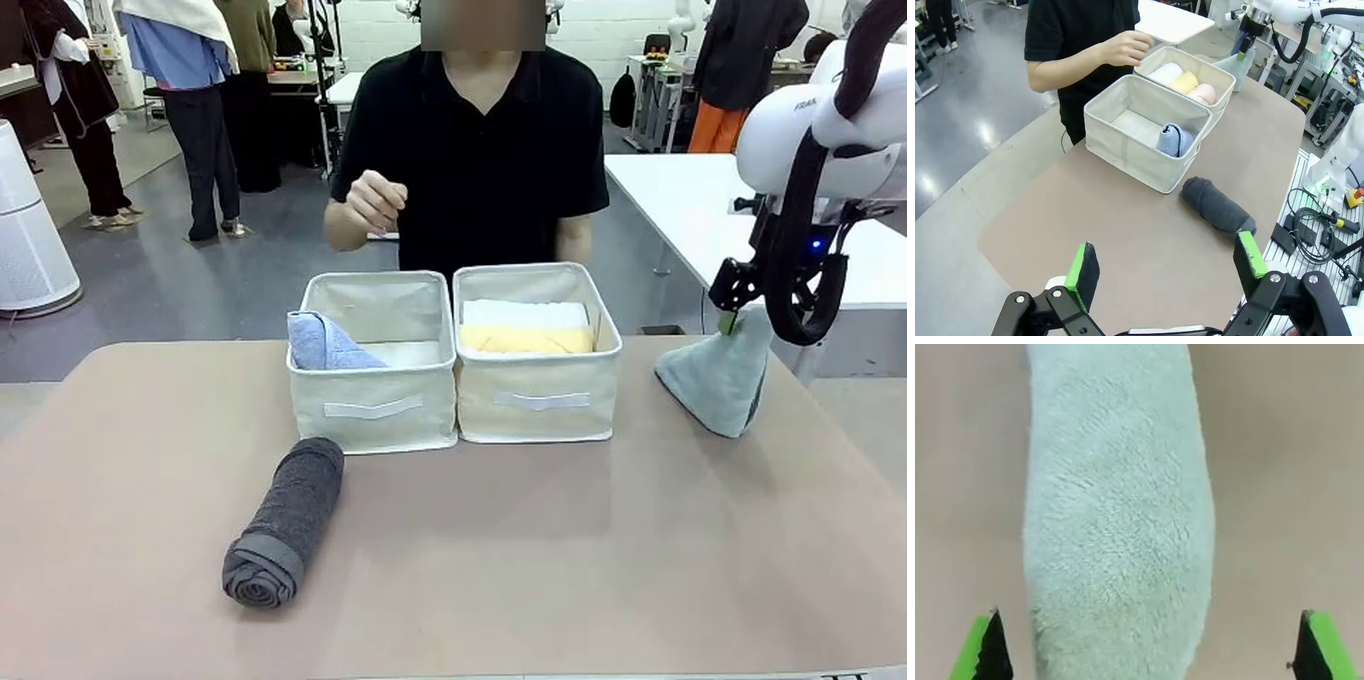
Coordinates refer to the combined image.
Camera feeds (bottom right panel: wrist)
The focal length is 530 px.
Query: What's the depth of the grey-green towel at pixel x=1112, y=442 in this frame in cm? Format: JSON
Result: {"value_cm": 17.4}
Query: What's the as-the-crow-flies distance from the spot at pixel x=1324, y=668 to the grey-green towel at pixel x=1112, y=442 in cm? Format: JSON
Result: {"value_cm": 9.9}
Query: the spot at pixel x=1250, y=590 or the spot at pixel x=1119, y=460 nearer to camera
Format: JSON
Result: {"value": "spot at pixel x=1119, y=460"}
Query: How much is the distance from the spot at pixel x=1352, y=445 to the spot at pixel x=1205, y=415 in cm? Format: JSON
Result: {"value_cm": 8.4}
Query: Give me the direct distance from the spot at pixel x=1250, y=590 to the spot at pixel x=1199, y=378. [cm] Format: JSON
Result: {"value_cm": 12.8}
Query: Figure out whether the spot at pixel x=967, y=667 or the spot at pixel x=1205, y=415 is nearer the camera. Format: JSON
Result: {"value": "spot at pixel x=967, y=667"}
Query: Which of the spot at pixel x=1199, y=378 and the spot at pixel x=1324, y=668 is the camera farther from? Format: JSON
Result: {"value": "spot at pixel x=1199, y=378"}
